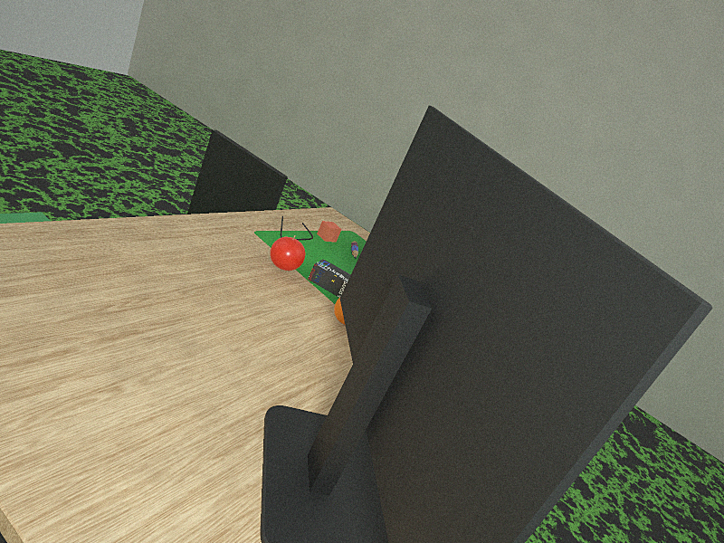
Answer this for the image: the cube located at (328, 231) closer to the camera than the point at (418, 157)? True or false?

false

Next: depth of the point at (593, 470) minus depth of the point at (39, 355). Reply in plain English.

Estimated 181.6 centimeters.

Can you tell me whether the point at (660, 363) or the point at (332, 239) is closer to the camera? Reply in plain English.

I'd say the point at (660, 363).

i need the depth for the point at (336, 336)
Reply in plain English.

I'd estimate 94.3 centimeters.

what depth is the point at (321, 229) at
Reply in plain English.

Its depth is about 133.0 centimeters.

